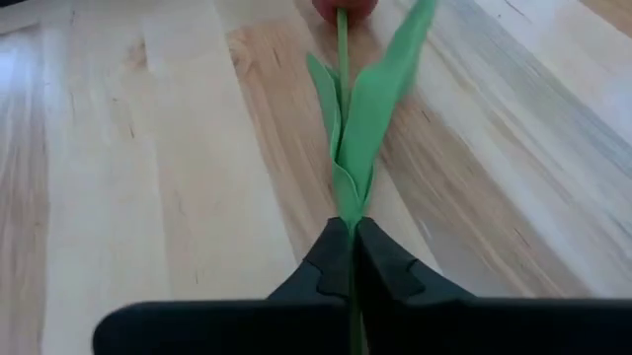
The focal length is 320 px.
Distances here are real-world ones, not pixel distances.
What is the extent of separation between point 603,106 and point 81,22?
0.234 m

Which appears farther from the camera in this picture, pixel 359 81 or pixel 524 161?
pixel 359 81

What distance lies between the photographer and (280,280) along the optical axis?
94 millimetres

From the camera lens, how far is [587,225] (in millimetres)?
91

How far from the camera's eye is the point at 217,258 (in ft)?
0.325

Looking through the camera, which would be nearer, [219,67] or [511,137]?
[511,137]

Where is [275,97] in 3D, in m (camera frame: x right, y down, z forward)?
(-0.018, -0.033, 0.127)

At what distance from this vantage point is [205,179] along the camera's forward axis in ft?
0.368

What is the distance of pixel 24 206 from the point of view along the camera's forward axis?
0.379 ft

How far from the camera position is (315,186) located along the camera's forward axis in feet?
0.353

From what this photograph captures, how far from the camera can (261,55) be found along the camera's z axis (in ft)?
0.453

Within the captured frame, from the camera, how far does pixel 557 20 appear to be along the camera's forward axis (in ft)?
0.418

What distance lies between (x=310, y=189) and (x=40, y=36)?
0.167 m

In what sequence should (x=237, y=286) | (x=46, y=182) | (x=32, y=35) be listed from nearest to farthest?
(x=237, y=286), (x=46, y=182), (x=32, y=35)

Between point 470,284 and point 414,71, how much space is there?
0.266 feet

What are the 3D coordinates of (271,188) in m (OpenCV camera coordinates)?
(-0.017, 0.003, 0.108)

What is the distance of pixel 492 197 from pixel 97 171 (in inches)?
5.49

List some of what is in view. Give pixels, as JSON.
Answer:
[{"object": "tulip", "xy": [348, 108]}]
